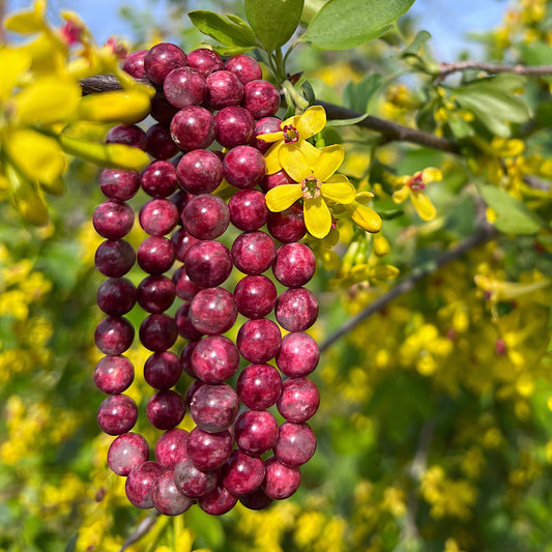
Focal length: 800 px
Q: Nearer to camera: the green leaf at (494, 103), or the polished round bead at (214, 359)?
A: polished round bead
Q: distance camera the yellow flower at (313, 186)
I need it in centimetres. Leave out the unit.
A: 13.1
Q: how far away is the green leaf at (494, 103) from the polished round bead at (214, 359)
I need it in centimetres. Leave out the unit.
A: 10.0
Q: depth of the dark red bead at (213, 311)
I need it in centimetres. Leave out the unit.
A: 12.1
